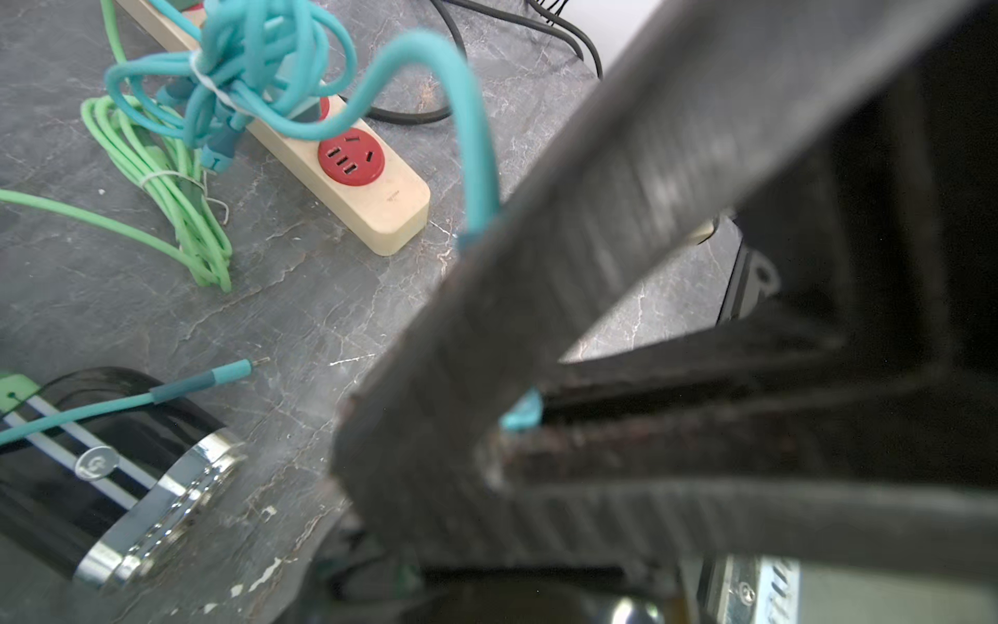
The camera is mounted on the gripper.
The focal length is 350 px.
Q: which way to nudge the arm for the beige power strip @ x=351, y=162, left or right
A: I'm going with left.
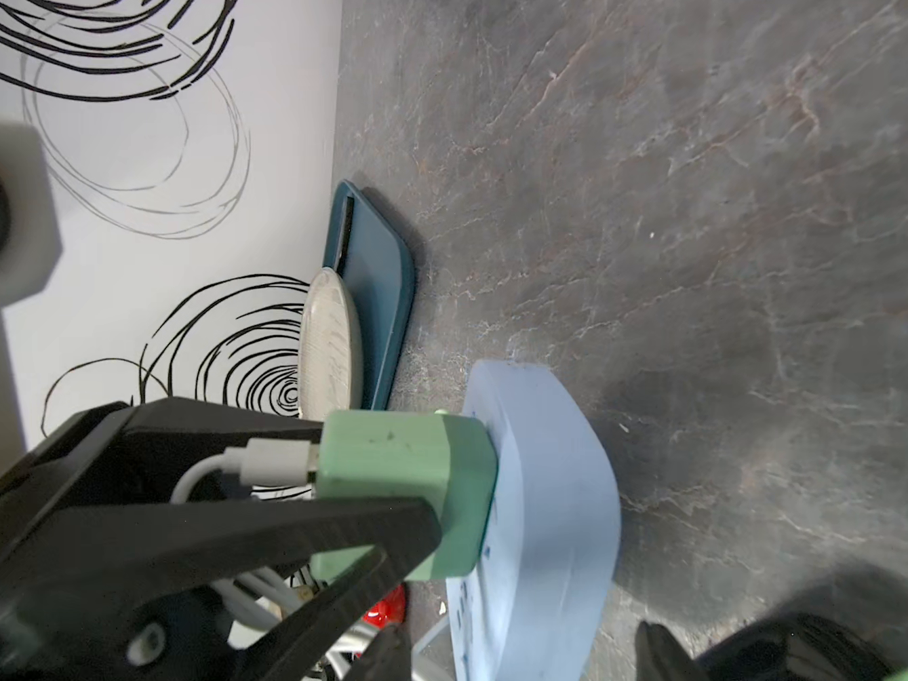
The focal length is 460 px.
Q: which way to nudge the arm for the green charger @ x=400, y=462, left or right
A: I'm going with left.
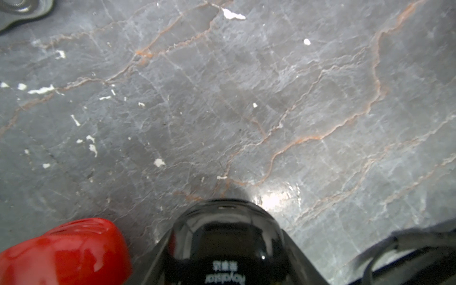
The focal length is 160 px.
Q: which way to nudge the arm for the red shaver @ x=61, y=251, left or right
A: I'm going with left.
